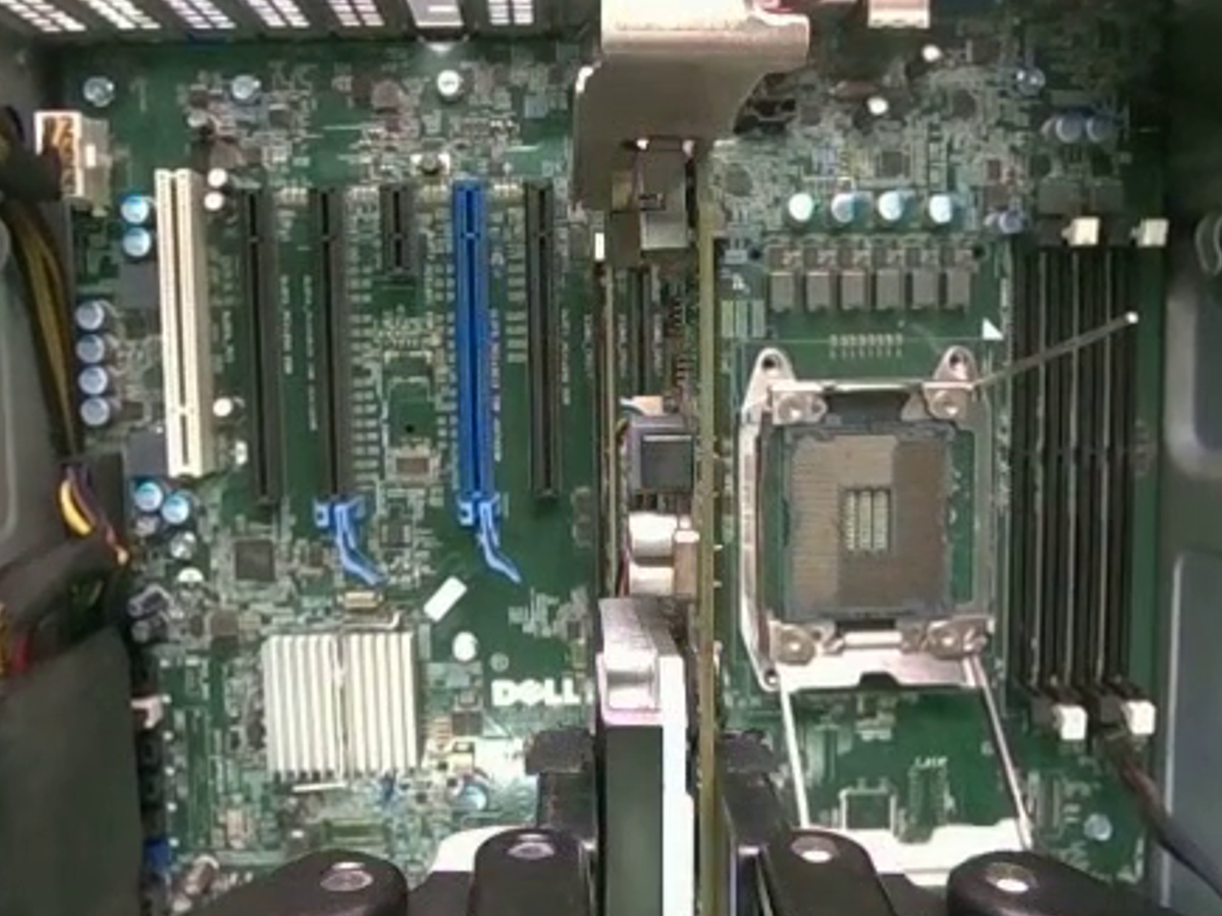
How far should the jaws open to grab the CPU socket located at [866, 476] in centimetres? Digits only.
7.7
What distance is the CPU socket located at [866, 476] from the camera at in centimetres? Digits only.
32.9
